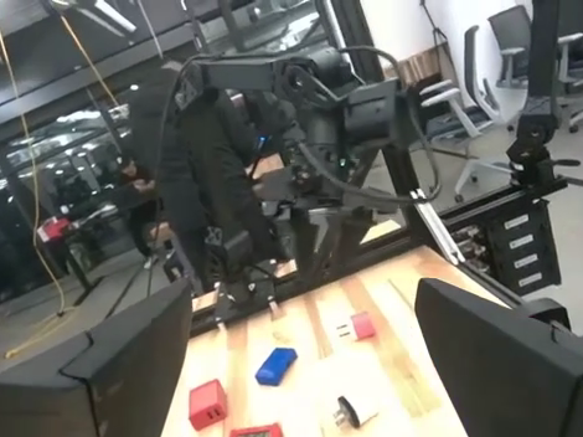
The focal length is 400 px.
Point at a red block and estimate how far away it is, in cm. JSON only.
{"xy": [209, 396], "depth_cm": 55.2}
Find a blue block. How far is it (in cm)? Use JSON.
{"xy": [279, 360], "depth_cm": 58.4}
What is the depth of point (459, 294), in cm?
9.2
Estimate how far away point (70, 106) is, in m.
4.450
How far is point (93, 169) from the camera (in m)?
4.562
